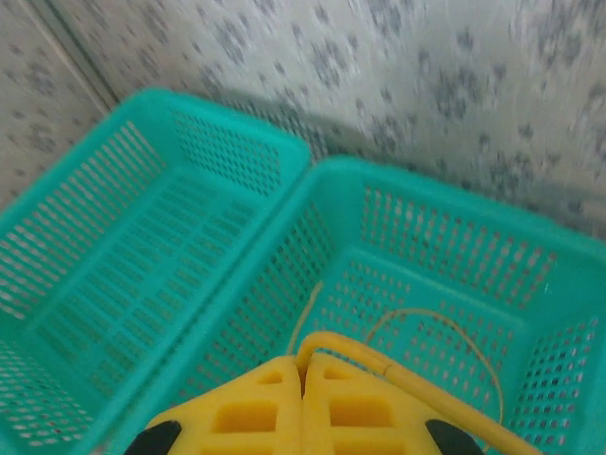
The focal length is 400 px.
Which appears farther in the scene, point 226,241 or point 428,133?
point 226,241

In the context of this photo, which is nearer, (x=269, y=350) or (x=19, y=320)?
(x=269, y=350)

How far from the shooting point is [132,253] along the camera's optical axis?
18.82 inches

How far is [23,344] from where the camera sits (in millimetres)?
427

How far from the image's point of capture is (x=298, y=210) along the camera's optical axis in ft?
1.154

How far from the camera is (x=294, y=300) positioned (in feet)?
1.257

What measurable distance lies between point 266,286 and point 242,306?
0.031 m

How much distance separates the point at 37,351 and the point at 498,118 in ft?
1.658

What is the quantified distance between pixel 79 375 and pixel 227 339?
7.90 inches

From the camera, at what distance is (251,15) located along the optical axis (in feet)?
1.187

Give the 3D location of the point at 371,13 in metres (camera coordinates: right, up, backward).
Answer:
(0.051, 0.160, -0.296)

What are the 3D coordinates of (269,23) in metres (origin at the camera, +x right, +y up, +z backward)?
(-0.030, 0.185, -0.358)

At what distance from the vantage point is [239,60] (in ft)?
1.382

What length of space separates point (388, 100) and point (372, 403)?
32.1 cm

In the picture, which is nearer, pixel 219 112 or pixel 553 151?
pixel 553 151

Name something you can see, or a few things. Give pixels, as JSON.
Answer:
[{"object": "yellow cable", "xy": [419, 384]}]

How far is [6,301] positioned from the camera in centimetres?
42.3

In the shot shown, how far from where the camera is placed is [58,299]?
46.0cm
